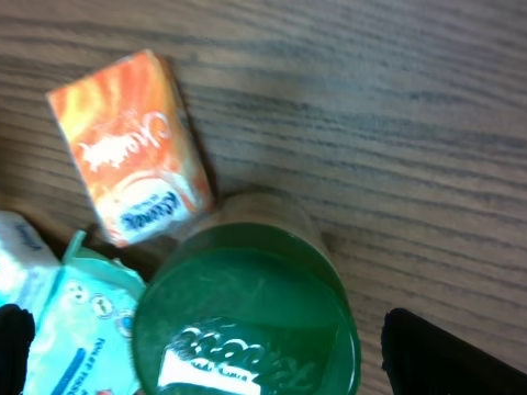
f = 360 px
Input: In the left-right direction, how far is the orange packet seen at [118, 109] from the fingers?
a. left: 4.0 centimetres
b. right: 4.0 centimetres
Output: a
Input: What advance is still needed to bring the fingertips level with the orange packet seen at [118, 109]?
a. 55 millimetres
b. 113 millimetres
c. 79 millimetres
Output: c
